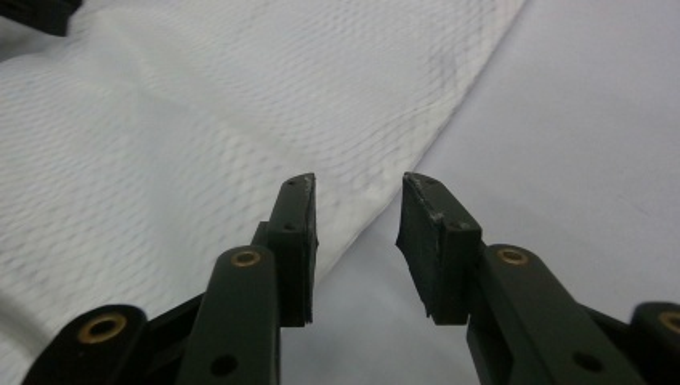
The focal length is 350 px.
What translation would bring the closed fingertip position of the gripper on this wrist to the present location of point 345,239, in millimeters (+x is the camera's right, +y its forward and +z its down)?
(-6, 34, 13)

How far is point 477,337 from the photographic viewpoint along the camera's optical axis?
0.228ft

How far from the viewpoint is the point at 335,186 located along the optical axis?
159mm

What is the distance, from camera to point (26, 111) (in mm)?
233

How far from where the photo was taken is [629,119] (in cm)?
14.4

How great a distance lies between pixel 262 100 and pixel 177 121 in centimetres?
5.1

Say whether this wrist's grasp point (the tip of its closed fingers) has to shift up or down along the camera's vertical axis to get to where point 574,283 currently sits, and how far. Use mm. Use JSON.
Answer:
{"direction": "down", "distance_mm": 25}

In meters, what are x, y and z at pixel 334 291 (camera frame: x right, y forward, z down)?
(-0.002, 0.137, 0.039)

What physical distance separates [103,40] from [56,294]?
193 mm

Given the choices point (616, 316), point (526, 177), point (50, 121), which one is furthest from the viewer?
point (50, 121)

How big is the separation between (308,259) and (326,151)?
0.096m

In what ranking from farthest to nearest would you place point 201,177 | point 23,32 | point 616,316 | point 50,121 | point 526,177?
1. point 23,32
2. point 50,121
3. point 201,177
4. point 526,177
5. point 616,316

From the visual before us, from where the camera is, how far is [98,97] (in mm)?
227

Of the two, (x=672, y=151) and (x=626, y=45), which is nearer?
(x=672, y=151)

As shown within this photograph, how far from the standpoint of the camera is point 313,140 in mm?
173

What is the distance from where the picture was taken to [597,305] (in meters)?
0.116

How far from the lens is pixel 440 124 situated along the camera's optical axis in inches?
6.39

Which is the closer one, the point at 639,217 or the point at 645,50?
the point at 639,217

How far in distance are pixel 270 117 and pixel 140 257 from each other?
93 millimetres

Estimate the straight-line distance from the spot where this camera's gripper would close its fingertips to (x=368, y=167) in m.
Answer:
0.051

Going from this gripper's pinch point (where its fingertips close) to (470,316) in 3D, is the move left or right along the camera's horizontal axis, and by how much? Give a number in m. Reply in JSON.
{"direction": "right", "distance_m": 0.019}

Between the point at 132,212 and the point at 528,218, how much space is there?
183 mm

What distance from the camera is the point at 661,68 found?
0.495 feet

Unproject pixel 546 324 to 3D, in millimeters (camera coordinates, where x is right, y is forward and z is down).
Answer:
(31, 53, 20)

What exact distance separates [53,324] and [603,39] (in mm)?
280

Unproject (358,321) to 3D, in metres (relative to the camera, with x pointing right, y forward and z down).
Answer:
(0.007, 0.130, 0.048)

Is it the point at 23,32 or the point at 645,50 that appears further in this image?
the point at 23,32
